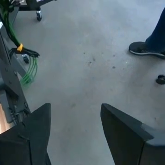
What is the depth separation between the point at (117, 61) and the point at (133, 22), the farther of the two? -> 0.20 meters.
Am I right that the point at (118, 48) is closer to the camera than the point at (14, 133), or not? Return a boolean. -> False
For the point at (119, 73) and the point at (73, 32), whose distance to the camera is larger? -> The point at (73, 32).
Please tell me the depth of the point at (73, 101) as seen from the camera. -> 1.11 meters.
